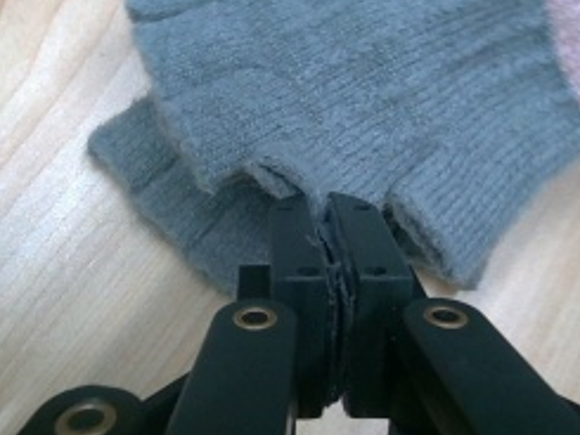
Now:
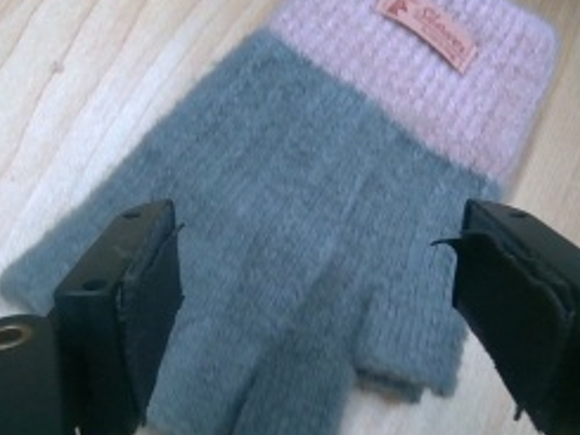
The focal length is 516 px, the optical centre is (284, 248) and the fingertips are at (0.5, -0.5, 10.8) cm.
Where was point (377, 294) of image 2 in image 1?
[439, 153]
